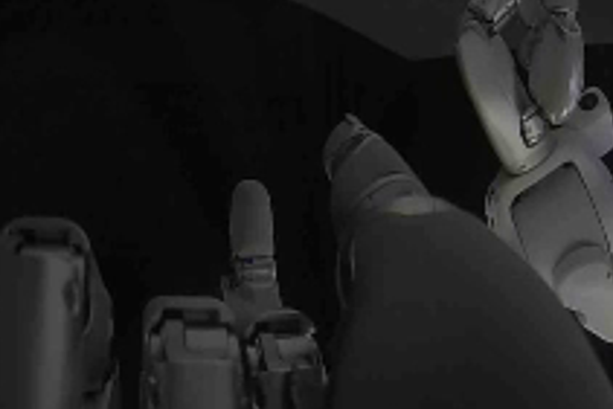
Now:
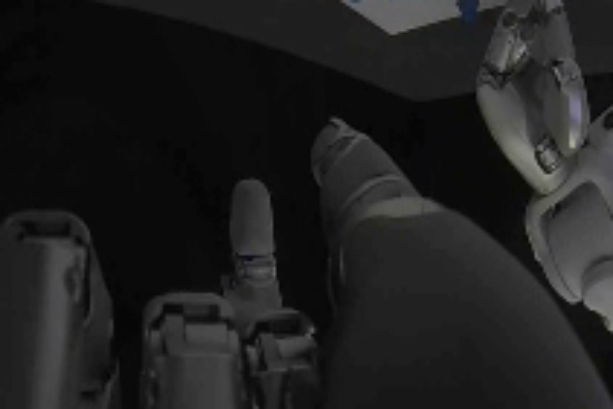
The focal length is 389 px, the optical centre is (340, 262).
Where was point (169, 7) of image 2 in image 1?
out of view
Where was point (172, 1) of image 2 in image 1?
out of view
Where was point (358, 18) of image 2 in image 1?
out of view
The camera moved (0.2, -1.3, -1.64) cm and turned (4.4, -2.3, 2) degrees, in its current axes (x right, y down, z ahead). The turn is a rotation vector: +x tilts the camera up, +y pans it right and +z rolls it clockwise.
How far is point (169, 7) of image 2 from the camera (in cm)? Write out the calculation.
Same point in image 1: out of view, so can't triangulate
Estimated depth ≈ 30.7 cm
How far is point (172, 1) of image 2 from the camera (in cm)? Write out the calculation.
Same point in image 1: out of view, so can't triangulate
Estimated depth ≈ 29.9 cm
